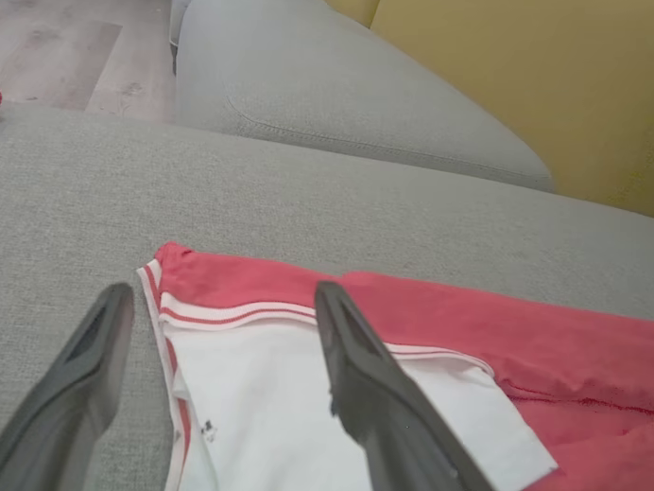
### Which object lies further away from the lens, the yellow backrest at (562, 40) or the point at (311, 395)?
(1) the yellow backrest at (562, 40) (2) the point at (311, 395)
(1)

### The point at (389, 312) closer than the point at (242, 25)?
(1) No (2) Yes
(2)

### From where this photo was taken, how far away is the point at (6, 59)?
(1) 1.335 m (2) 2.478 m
(1)

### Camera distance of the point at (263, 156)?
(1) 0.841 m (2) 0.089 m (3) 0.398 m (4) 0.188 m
(3)

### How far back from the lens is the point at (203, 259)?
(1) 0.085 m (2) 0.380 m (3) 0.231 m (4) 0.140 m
(3)

